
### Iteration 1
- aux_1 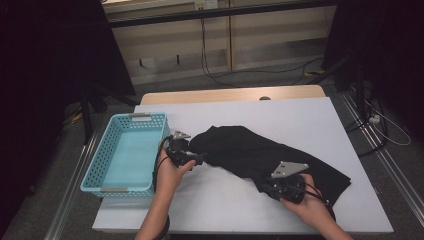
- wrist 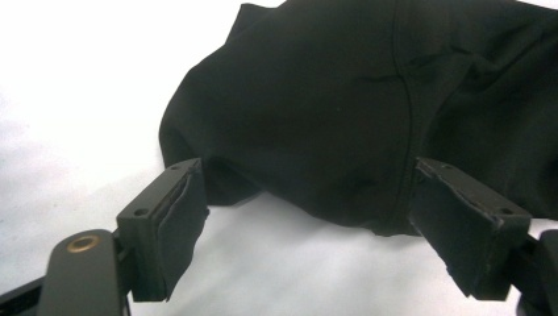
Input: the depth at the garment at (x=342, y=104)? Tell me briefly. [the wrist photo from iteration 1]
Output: Looks like 16.2 cm.

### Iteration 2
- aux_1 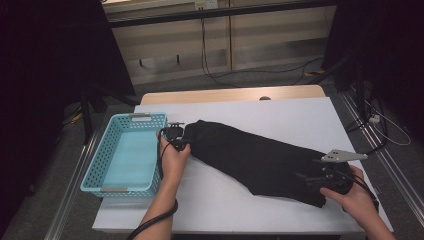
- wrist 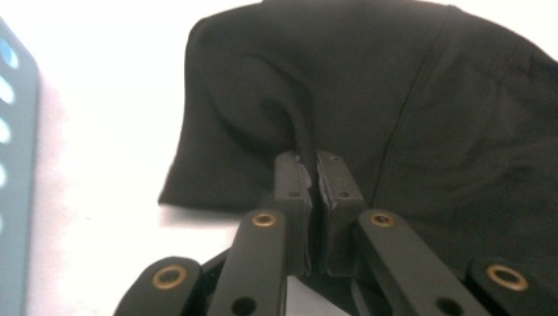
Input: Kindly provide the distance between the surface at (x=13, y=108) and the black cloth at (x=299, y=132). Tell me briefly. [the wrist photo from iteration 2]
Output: Best guess: 10.3 cm.
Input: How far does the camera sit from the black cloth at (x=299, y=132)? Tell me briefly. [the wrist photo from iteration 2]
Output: The camera is 11.8 cm from the black cloth at (x=299, y=132).
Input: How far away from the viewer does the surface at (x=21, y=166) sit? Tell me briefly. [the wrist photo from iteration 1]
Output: Its depth is about 12.5 cm.
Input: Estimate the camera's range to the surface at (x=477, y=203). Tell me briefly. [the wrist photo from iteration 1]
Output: Depth: 7.0 cm.
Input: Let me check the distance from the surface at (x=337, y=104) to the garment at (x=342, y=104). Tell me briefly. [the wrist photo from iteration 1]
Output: 0.3 cm or so.
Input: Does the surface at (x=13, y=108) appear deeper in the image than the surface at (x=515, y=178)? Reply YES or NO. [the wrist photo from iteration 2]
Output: NO.
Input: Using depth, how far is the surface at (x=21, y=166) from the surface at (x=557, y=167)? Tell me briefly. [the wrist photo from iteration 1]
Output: Around 27.5 cm.
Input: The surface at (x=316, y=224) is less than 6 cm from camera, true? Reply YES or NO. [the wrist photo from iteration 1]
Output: NO.
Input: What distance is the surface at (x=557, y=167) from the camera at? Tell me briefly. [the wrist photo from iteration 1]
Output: 16.2 cm, roughly.
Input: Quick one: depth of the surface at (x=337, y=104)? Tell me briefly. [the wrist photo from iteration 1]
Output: It's roughly 16.1 cm from the lens.
